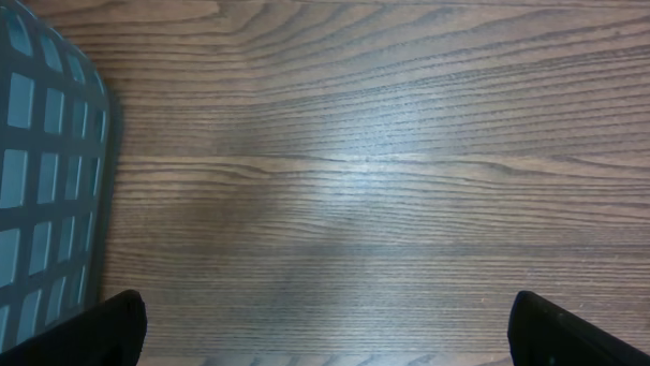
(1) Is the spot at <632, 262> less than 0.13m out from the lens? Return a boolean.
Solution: False
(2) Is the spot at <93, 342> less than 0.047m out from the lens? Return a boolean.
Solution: False
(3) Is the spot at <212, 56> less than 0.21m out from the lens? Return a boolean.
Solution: False
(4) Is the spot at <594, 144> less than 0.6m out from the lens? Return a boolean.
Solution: True
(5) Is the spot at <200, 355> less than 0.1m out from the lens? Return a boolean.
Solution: False
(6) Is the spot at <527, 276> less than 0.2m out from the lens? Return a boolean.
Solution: False
